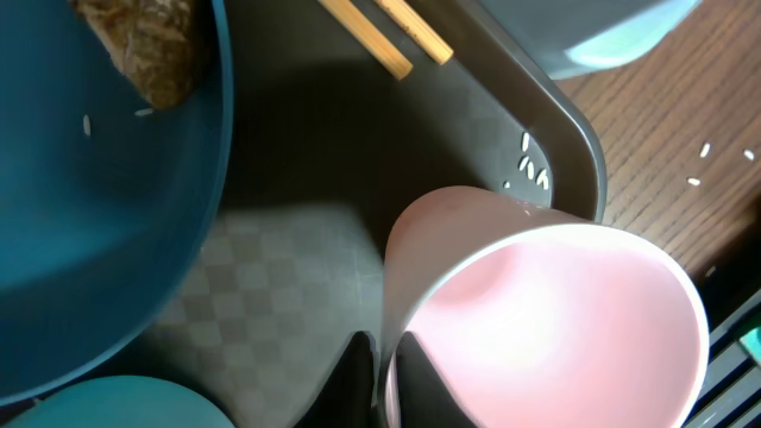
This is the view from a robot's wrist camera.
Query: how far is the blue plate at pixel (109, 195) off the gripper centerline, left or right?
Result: left by 10.3 cm
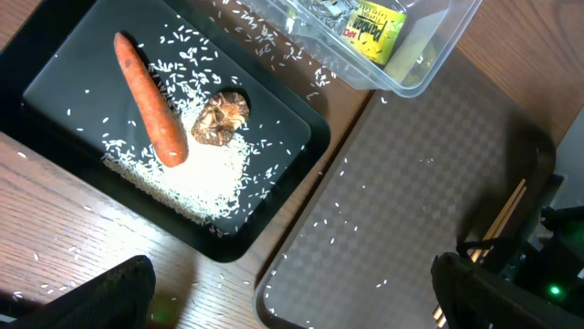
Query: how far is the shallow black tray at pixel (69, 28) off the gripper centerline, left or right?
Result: left by 21.0 cm
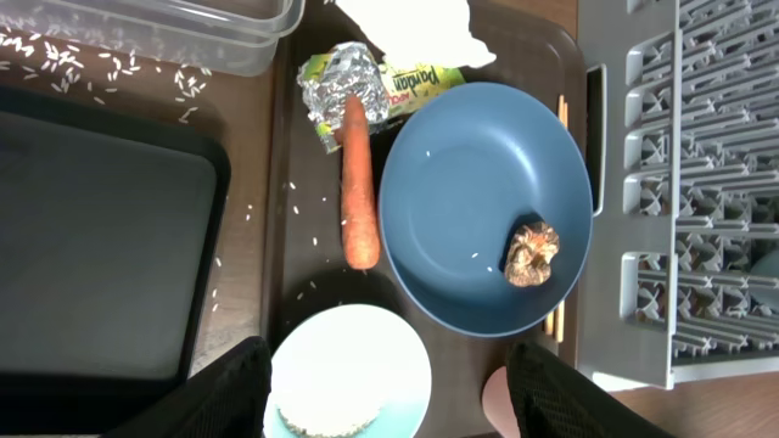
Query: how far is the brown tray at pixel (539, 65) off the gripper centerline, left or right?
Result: right by 14.6 cm
